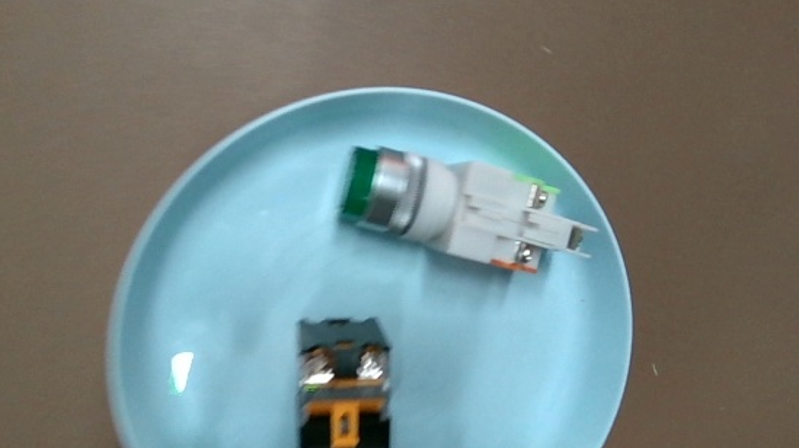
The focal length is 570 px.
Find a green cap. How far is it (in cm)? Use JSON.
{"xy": [360, 181], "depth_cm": 17.8}
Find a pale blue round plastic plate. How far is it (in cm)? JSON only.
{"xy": [511, 360], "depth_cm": 22.1}
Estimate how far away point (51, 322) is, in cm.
19.3
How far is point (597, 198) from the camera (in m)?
0.222
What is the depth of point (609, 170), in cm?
22.1
